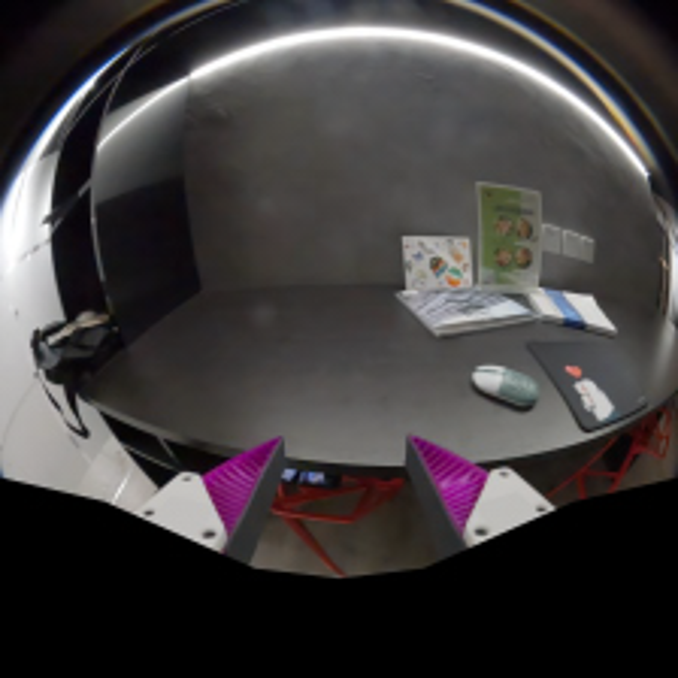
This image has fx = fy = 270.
| point x=370, y=143 vs point x=252, y=346 farther | point x=370, y=143 |
| depth of point x=564, y=319 | 47.9 cm |
| lens-to-point x=201, y=222 distance | 75.8 cm |
| depth reading for point x=443, y=146 | 55.5 cm |
| depth of point x=379, y=264 | 75.7 cm |
